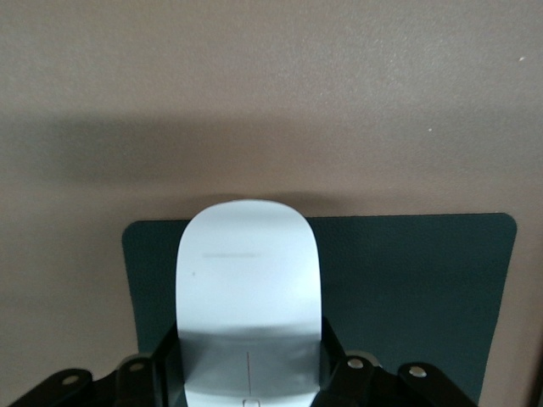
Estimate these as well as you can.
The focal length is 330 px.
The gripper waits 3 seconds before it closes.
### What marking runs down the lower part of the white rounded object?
a thin straight line

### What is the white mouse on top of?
a dark mat

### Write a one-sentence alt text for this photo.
A smooth white mouse sits over a dark mat on a beige surface, with black gripper parts at the bottom edge.

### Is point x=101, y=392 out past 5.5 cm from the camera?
Yep.

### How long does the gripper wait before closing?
3 seconds

